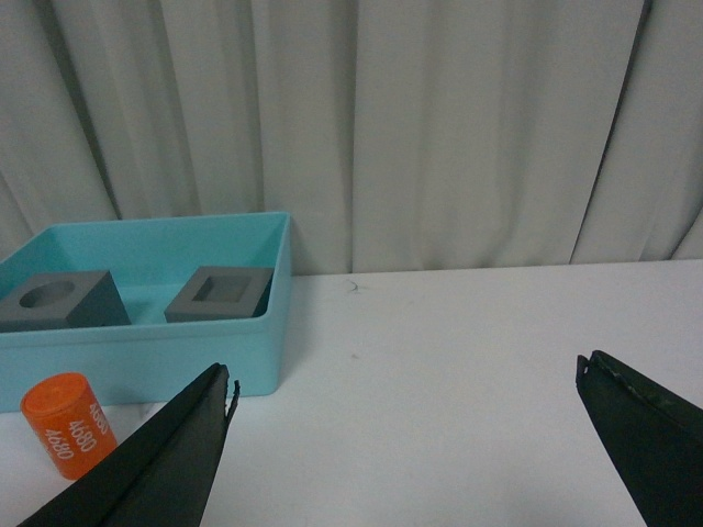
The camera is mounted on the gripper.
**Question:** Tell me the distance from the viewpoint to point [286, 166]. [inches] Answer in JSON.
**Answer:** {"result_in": 21.2}

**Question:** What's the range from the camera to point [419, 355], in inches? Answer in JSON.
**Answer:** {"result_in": 19.0}

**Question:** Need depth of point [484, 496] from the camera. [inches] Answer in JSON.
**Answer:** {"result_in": 13.5}

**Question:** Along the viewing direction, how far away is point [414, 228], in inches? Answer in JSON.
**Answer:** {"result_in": 23.3}

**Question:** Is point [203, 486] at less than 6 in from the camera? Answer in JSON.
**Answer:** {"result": true}

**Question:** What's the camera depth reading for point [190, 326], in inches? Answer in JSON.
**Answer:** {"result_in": 14.8}

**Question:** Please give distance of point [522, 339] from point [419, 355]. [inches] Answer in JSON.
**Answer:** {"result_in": 4.9}

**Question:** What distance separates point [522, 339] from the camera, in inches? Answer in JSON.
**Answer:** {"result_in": 19.8}

